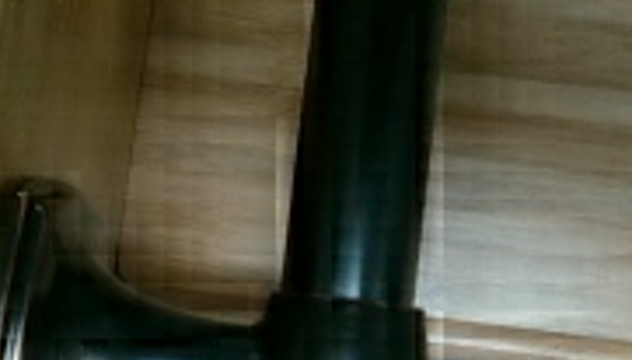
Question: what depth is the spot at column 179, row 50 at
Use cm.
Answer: Roughly 23.3 centimetres.

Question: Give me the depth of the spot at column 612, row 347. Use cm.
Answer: That's 22.5 centimetres.

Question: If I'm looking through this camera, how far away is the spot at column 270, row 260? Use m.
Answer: I'd say 0.229 metres.

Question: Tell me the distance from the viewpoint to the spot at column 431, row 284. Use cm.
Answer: 22.9 centimetres, roughly.

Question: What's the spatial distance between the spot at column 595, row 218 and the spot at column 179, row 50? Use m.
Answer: I'd say 0.096 metres.

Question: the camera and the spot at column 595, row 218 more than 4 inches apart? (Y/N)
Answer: Y

